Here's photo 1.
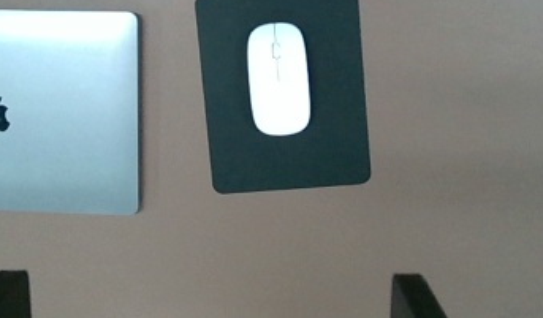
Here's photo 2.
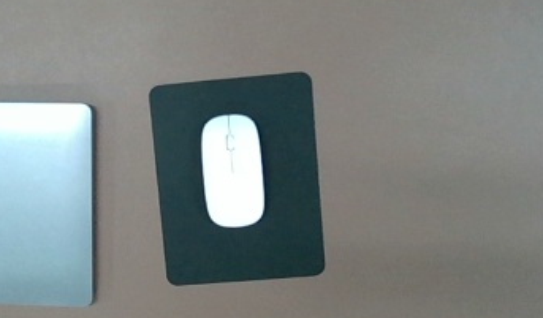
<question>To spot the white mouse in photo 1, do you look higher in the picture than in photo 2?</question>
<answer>yes</answer>
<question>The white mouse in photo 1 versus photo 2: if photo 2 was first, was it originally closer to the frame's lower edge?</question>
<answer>yes</answer>
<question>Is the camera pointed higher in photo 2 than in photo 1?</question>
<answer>yes</answer>
